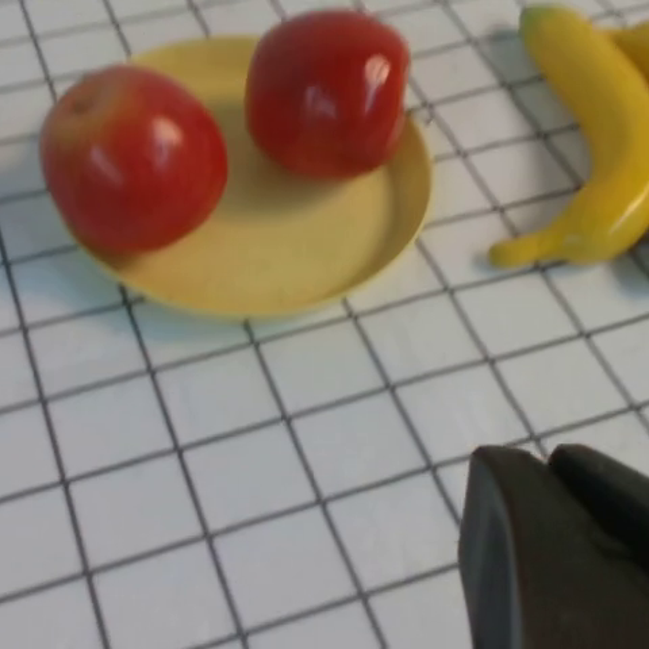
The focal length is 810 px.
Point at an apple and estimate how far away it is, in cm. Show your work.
Location: (133, 145)
Endpoints: (90, 73), (175, 241)
Size in the image = √((175 - 90)² + (241 - 73)²) = 188 px
Real size ≈ 7.7 cm
Depth = focal length · real size / size in the image = 810 · 7.7 / 188 = 33.2 cm
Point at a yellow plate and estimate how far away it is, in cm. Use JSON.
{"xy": [288, 242], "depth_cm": 38.7}
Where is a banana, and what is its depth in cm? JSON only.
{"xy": [595, 80], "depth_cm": 40.8}
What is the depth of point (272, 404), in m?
0.35
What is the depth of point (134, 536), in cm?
31.8
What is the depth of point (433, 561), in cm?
31.2
